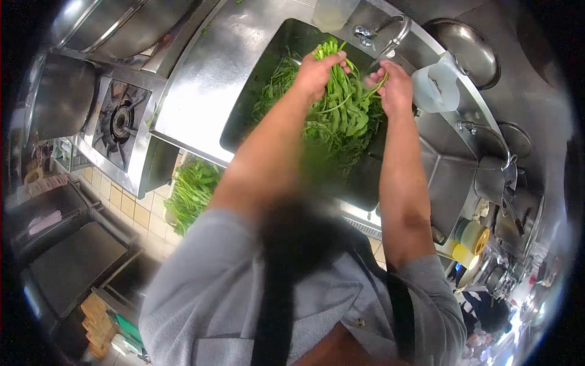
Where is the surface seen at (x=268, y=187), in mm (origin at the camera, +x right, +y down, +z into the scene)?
(-36, 6, 285)

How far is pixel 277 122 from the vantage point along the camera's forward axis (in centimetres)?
31.5

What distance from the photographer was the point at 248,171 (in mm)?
297

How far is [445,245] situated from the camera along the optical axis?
0.62m

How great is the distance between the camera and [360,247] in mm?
295

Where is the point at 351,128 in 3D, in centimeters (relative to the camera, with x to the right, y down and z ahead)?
(15.7, -14.6, 46.5)

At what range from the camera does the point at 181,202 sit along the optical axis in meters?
0.63

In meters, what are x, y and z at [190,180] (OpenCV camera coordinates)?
(-0.380, -0.010, 0.627)

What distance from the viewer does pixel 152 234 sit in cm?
127.5

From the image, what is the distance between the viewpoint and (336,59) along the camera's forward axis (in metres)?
0.30

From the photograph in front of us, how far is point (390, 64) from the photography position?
30.5cm

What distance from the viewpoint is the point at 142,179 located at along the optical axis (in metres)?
0.50
